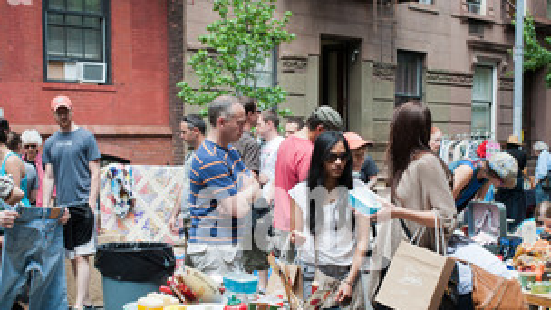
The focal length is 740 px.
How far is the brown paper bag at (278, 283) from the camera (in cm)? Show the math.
Edge pixels: (266, 290), (302, 290)
Physical size ≈ 20.2 cm
Size in the image = 302 - 266 = 36 px
Distance = focal length × physical size / size in the image = 740 × 20.2 / 36 = 415.2 cm
